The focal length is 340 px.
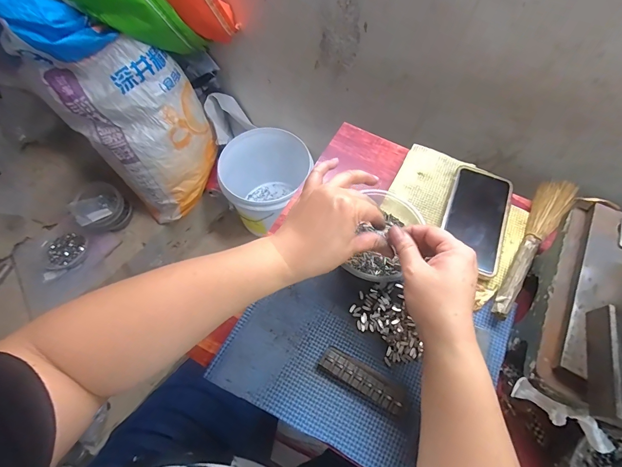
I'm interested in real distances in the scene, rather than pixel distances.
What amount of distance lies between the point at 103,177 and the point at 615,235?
113.2 cm

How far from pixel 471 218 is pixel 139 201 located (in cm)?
91.7

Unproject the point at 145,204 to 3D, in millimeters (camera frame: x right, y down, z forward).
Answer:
(-485, -85, 991)

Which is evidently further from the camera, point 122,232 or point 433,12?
point 122,232

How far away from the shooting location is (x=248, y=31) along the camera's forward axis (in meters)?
0.840

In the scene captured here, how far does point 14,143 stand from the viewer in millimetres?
907

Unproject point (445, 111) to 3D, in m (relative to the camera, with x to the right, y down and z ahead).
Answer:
(0.246, -0.222, 0.618)

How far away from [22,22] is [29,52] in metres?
0.080

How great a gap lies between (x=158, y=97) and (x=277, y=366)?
2.375 feet

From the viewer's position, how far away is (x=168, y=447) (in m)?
0.443

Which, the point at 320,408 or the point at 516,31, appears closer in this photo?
the point at 320,408

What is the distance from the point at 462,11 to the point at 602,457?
1.852 ft

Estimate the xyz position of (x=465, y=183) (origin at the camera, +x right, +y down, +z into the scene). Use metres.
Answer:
(0.211, -0.069, 0.461)

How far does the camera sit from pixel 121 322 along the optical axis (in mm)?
277

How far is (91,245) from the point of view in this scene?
0.960 m

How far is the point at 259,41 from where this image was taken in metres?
0.837

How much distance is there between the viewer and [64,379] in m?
0.266

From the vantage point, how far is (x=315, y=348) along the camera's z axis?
1.211ft

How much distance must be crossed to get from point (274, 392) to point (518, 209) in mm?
395

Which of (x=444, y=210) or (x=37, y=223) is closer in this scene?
(x=444, y=210)

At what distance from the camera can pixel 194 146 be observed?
0.915 metres

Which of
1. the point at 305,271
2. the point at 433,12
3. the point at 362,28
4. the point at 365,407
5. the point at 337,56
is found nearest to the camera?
the point at 305,271

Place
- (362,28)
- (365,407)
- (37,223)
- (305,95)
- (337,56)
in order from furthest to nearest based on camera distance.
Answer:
(37,223)
(305,95)
(337,56)
(362,28)
(365,407)
